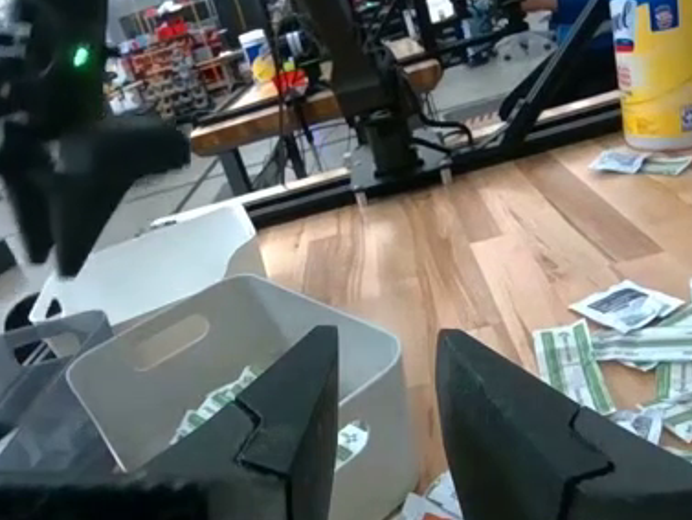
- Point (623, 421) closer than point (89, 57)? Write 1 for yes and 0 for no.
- 1
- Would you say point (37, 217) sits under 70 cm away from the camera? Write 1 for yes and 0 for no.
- 1
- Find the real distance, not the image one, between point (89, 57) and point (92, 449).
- 24.3 cm.
